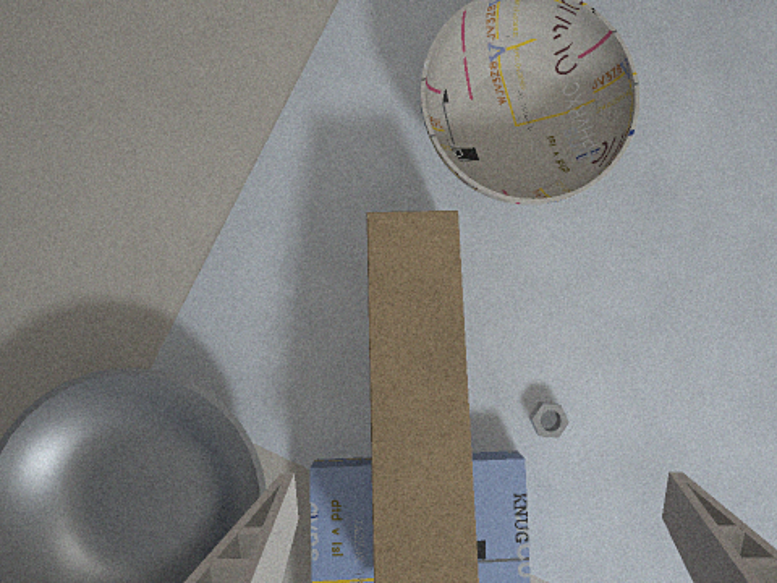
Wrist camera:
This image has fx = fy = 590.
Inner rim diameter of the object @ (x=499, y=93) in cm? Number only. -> 9.7
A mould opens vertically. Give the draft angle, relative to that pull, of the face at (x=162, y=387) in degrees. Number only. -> 40
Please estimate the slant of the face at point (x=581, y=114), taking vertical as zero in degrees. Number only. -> 51
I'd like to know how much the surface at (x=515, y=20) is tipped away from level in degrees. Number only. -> 59
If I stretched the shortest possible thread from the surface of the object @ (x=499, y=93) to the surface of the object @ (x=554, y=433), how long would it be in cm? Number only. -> 9.7
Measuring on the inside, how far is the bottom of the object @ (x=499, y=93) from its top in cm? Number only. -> 3.4
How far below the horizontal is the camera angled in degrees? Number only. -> 87
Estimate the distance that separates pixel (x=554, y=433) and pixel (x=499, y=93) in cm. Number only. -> 17.4
